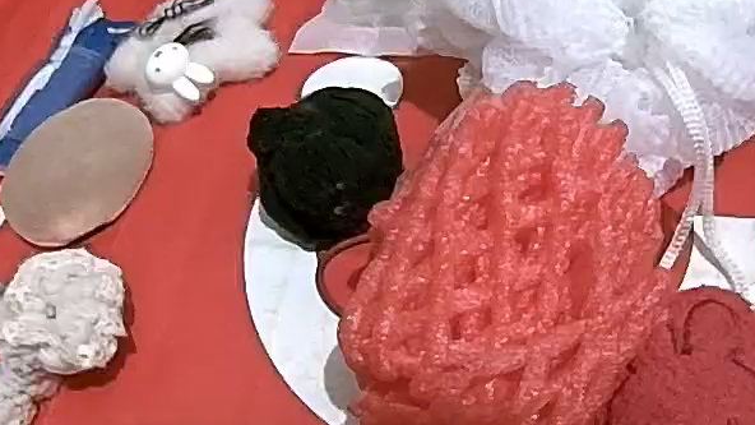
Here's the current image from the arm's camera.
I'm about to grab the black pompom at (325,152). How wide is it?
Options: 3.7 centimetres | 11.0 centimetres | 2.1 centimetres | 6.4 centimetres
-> 3.7 centimetres
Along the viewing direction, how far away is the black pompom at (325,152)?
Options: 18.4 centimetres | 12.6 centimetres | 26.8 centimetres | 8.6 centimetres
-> 18.4 centimetres
